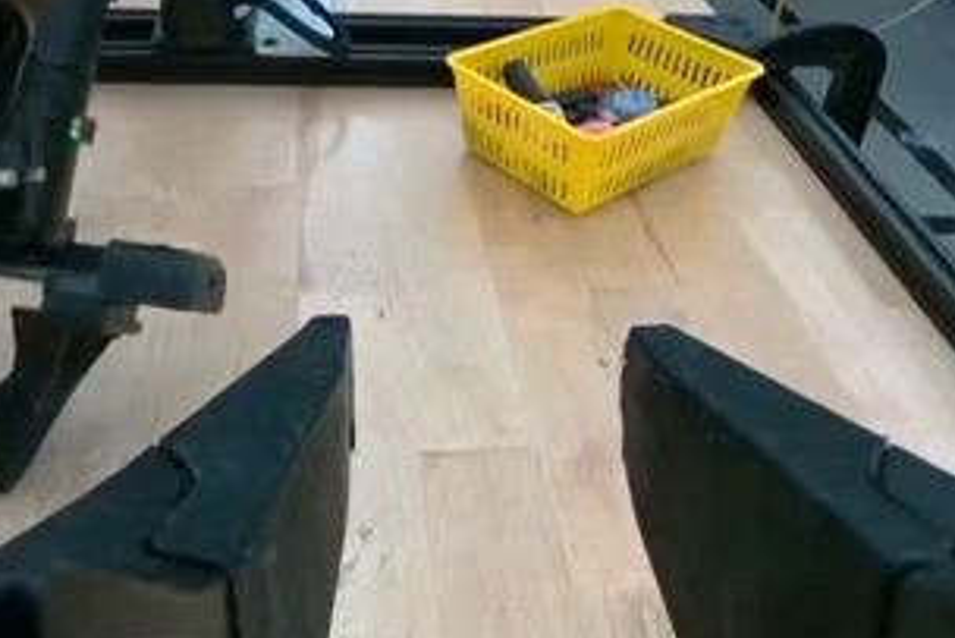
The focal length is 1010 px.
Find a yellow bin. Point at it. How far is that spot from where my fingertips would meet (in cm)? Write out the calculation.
Where the fingertips would meet: at (480, 354), depth ≈ 10.9 cm
Yellow bin: at (617, 42), depth ≈ 65.0 cm
Forward = object depth − fingertip depth = 65.0 − 10.9 = 54.1 cm
Right of the fingertips ≈ 14.1 cm
Down from the fingertips ≈ -10.9 cm
Straight-line distance = √(forward² + right² + down²) = √(54.1² + 14.1² + (-10.9)²) = 57.0 cm
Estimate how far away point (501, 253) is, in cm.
50.9
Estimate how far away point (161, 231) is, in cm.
50.9
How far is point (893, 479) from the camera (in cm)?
6.7
